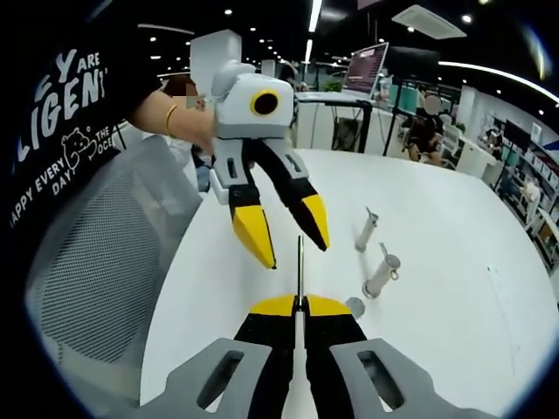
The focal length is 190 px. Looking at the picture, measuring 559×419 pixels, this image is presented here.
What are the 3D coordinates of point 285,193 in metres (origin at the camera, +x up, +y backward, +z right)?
(0.018, -0.168, -0.006)

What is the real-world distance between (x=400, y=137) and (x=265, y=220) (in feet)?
7.82

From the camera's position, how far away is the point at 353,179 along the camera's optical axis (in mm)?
418

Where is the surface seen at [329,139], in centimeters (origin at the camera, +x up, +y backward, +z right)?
(81.3, -189.7, 42.3)

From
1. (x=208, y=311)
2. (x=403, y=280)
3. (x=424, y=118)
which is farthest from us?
(x=424, y=118)

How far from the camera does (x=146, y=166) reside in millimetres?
235

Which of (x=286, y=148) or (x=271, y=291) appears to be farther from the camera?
(x=271, y=291)

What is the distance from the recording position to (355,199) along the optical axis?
14.01 inches

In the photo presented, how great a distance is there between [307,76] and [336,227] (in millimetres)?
5164

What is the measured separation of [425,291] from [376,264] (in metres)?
0.09

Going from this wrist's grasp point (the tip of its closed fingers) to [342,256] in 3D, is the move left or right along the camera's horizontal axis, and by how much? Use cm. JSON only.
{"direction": "right", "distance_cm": 6.9}

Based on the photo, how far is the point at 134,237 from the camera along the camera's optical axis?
191mm

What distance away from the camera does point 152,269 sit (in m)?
0.21

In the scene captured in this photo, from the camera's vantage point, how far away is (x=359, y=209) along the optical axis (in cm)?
33.4

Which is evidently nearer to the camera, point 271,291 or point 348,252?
point 271,291

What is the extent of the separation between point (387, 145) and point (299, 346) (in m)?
1.96

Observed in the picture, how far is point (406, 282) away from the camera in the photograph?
0.21 metres

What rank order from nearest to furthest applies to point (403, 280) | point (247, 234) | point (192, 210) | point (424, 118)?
point (247, 234) → point (403, 280) → point (192, 210) → point (424, 118)

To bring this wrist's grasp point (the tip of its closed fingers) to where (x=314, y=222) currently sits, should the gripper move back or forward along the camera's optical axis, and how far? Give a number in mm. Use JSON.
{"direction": "forward", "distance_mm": 24}

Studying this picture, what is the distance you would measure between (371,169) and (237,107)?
0.43 metres

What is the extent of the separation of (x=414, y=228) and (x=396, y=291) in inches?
5.99

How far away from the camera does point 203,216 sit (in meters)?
0.30

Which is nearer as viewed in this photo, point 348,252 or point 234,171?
point 234,171

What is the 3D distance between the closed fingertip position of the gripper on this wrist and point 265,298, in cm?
8.9

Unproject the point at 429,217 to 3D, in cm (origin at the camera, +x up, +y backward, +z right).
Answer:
(-1.1, -32.0, 30.0)

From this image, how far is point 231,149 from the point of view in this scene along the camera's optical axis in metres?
0.16

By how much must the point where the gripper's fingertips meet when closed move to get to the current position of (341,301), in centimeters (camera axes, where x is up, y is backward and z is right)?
(-4.4, -7.0, 5.6)
